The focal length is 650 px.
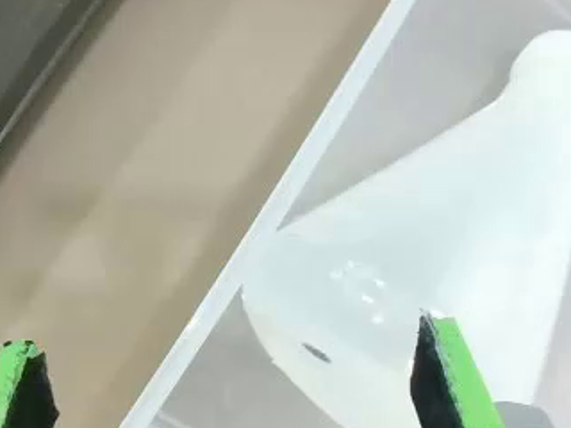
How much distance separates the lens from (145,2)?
9.72 inches

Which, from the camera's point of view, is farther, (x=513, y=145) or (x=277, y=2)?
(x=277, y=2)

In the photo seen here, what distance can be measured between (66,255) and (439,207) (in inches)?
5.38

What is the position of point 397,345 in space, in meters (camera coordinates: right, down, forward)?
(0.034, 0.039, 0.189)

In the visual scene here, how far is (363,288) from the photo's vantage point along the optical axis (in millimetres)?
191

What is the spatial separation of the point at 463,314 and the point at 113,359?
13.0 cm

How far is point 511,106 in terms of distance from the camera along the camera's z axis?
0.231 m

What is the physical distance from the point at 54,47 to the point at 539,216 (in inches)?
7.43

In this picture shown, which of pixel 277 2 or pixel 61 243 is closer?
pixel 61 243

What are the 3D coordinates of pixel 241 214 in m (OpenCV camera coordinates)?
(-0.017, 0.000, 0.250)

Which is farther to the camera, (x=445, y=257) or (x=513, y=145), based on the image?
(x=513, y=145)

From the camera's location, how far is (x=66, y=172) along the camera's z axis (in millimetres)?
236

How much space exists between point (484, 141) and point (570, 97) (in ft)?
0.161

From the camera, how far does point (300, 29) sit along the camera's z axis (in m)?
0.261

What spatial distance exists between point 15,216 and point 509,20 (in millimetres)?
237

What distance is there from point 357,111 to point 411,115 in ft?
0.081

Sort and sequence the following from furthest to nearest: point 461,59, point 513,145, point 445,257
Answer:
point 461,59, point 513,145, point 445,257

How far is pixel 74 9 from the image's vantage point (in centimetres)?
23.5

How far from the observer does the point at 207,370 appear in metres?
0.245

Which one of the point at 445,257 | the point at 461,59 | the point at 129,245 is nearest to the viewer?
the point at 445,257

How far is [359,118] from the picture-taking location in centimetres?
26.6

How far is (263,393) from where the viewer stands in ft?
0.821

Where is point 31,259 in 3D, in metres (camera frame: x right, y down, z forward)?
(-0.096, 0.018, 0.231)
